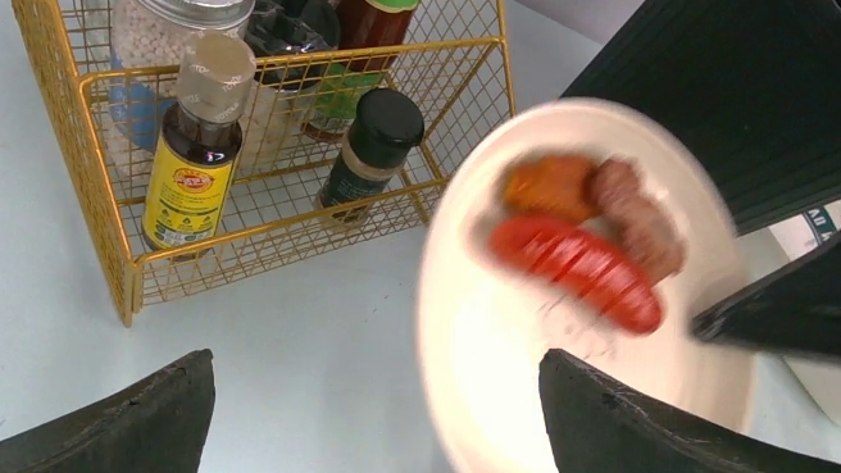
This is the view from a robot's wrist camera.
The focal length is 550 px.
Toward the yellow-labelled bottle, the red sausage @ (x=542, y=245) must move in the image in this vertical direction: up.
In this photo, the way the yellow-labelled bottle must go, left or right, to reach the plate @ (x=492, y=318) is right.
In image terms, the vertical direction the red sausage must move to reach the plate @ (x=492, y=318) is down.
